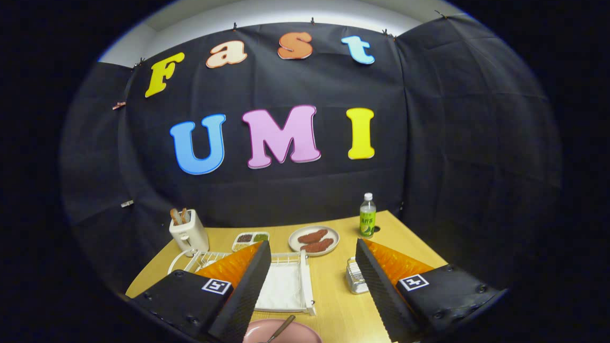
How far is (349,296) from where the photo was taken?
0.33 meters

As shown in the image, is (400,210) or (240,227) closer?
(240,227)

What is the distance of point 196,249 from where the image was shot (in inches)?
19.79

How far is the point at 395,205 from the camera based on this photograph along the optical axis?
0.99m

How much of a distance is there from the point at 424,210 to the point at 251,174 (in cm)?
99.8

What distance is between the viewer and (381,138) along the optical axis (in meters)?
0.88

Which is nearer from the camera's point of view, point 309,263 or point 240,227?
point 309,263

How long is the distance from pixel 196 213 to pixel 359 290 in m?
0.69

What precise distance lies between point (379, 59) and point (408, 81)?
240 millimetres

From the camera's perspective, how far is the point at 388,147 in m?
0.90

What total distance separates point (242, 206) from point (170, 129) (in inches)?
23.59

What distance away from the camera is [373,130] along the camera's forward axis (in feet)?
2.85

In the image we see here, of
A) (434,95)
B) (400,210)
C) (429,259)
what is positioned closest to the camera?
(429,259)

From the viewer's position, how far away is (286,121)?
77.7 cm

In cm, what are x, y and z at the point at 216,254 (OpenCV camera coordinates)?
(-29.8, 31.3, 46.0)

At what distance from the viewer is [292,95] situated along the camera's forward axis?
0.76 m

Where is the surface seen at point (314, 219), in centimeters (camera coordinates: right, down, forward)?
(5.0, 28.8, 88.8)

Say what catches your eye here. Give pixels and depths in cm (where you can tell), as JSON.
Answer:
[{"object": "white toaster", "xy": [189, 231], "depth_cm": 49.3}, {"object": "plate", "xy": [313, 240], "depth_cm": 63.0}, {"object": "green bottle", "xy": [368, 217], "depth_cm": 57.4}, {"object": "metal spoon", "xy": [272, 336]}, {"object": "wooden table", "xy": [336, 300], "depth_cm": 32.2}, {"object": "white dish rack", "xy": [287, 285], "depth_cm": 39.2}]
